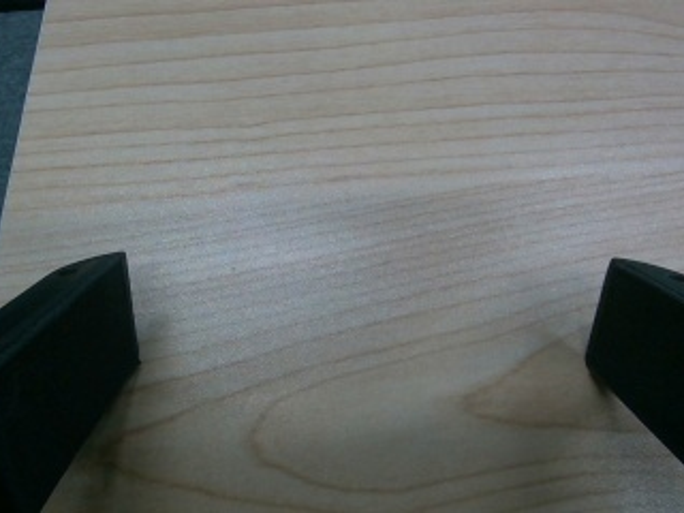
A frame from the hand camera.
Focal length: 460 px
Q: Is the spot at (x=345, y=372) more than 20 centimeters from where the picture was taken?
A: no
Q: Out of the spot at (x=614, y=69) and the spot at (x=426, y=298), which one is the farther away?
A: The spot at (x=614, y=69) is deeper.
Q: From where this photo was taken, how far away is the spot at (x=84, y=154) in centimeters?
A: Its depth is about 11.3 centimeters.
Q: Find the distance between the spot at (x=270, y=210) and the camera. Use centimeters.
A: Its depth is about 10.9 centimeters.
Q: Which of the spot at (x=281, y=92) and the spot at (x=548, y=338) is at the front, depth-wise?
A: The spot at (x=548, y=338) sits closer.
